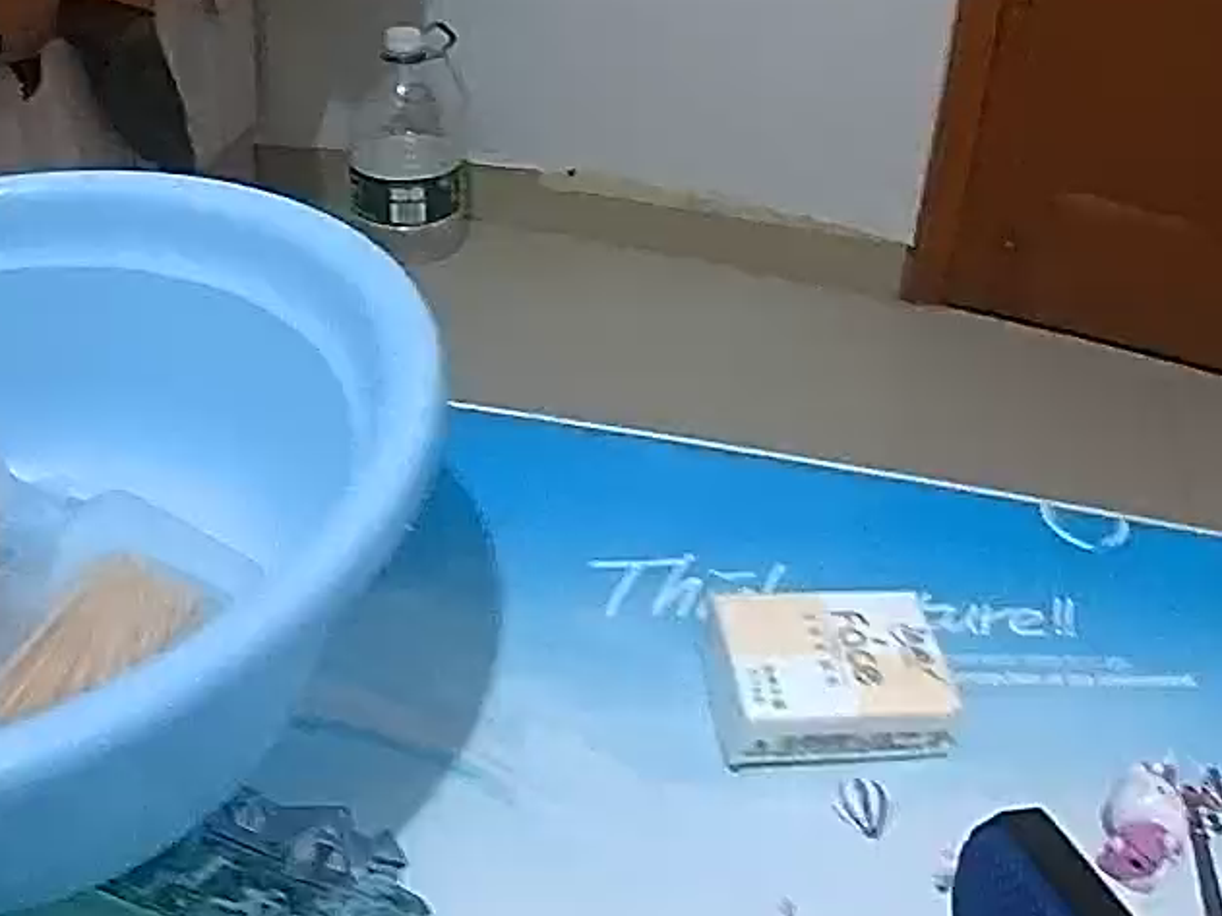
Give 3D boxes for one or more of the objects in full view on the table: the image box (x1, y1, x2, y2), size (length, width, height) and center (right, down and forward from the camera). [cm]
1. small yellow box: [703, 591, 959, 769]; [6.4, 4.4, 2.4]; [5.8, 6.1, 31.5] cm

